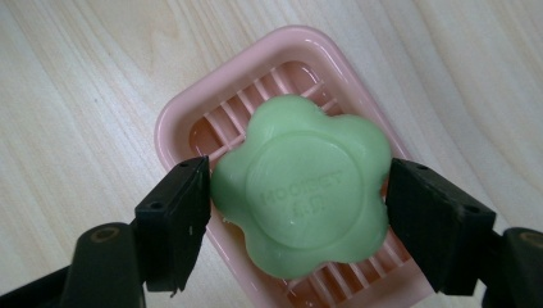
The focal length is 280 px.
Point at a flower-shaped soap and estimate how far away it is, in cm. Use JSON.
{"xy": [296, 182], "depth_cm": 7.6}
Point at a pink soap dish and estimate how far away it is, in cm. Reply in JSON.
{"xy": [292, 63], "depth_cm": 11.7}
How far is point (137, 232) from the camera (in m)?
0.065
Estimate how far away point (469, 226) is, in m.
0.061
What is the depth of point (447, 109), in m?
0.138
